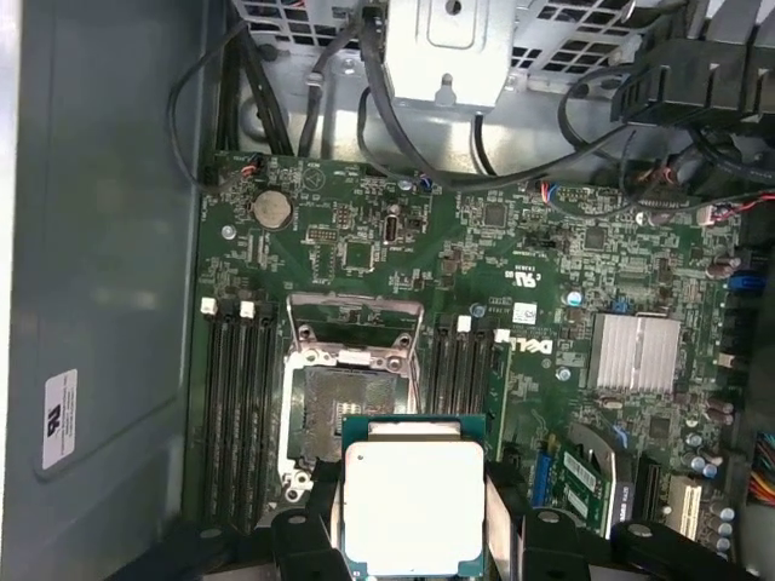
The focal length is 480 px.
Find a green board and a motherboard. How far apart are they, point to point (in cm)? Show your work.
Green board: pixel (493, 251), depth ≈ 27.4 cm
Motherboard: pixel (359, 291), depth ≈ 27.3 cm
Difference across the image ≈ 8.0 cm
Depth difference = 27.4 − 27.3 = 0.1 cm
Distance = √(difference across the image² + depth difference²) = √(8.0² + 0.1²) = 8.0 cm
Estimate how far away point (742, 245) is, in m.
0.273
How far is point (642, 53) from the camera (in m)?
0.214
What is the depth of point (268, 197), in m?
0.262
